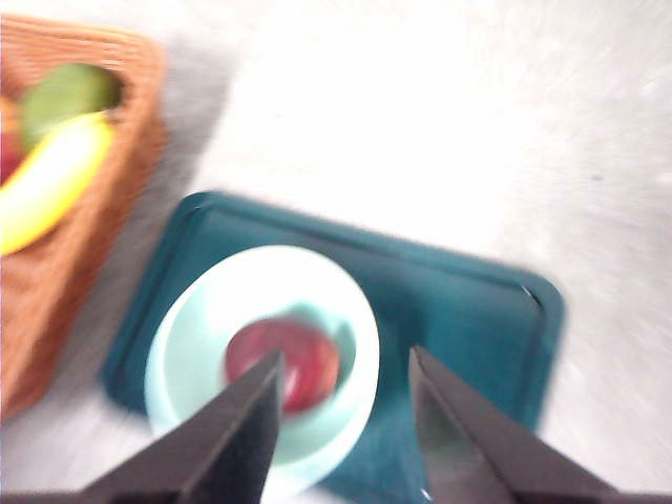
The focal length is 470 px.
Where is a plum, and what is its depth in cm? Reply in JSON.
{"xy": [311, 354], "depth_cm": 24.5}
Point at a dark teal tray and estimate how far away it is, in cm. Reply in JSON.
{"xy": [488, 317], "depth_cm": 28.1}
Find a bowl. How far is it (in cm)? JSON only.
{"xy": [271, 280], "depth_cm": 28.1}
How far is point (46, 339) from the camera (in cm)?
30.4
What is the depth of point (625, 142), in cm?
30.3
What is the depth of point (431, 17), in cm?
35.9
